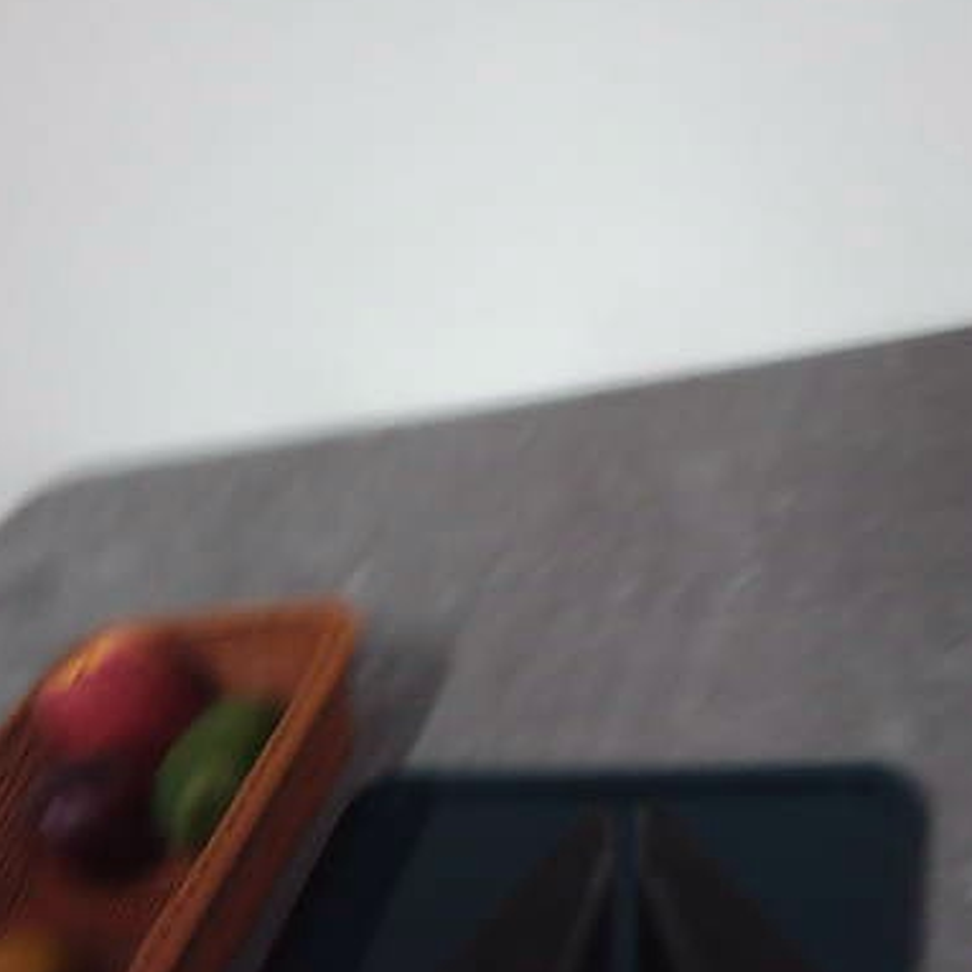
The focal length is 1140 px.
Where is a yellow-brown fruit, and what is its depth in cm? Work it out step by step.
Position in the image: (222, 769)
Edge pixels: (166, 835), (246, 699)
Apparent size = sqrt((246 - 166)^2 + (835 - 699)^2) = 158 px
True size ≈ 6.9 cm
Distance = focal length * true size / apparent size = 1140 * 6.9 / 158 = 49.8 cm
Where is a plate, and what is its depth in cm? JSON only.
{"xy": [805, 853], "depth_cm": 44.5}
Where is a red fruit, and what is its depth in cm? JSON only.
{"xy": [118, 693], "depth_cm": 57.0}
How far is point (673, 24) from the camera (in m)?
0.660
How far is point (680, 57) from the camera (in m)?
0.670
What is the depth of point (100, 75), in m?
0.774
